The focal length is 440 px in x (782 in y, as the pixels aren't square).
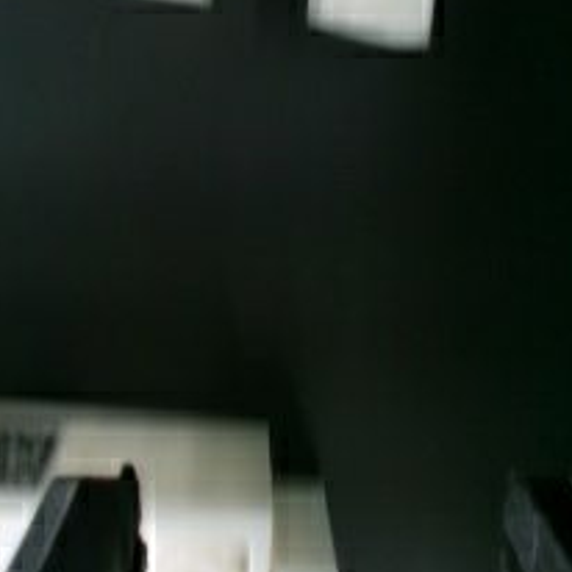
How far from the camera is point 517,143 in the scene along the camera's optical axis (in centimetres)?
15.8

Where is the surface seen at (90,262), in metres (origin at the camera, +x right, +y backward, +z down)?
(-0.066, -0.150, -0.005)

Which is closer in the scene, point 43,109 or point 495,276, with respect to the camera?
point 43,109

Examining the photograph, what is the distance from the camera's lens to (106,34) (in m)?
0.141

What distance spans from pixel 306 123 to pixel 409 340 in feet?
0.200

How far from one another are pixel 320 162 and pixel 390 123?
0.084 ft

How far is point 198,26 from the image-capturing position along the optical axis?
142mm

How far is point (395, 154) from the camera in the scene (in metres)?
0.154

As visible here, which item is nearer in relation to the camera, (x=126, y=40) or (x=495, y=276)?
(x=126, y=40)

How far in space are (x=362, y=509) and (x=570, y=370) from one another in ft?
0.292

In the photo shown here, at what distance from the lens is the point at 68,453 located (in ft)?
0.489

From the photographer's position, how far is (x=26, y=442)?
0.148 m

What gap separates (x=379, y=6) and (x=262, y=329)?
73 mm

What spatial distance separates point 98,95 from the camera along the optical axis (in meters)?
0.143

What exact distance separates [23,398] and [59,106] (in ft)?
0.196

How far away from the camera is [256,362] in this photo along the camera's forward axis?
16.1 centimetres

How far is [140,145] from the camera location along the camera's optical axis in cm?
14.6

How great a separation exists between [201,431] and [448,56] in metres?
0.115

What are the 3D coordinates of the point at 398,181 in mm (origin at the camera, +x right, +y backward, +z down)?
(40, -156, -21)

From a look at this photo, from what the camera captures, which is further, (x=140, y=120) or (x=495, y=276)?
(x=495, y=276)

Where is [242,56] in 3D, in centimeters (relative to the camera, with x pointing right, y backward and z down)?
(-1.4, -14.5, -4.3)
